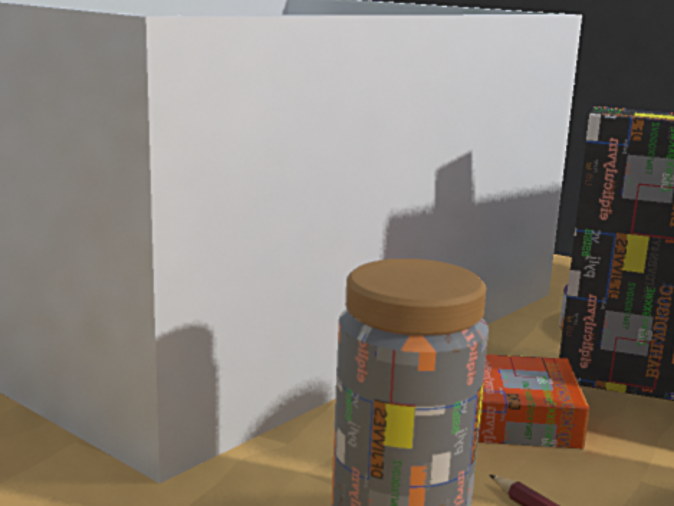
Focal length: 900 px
Check whether the box @ column 643, row 253 lies at a greater depth than the jar @ column 407, row 408. Return a boolean. -> true
Is the camera more than 40 cm away from the spot at column 589, row 365? Return a boolean. -> true
At what distance from the camera does the spot at column 377, row 250 appear? Roughly is fine. -> 54 cm
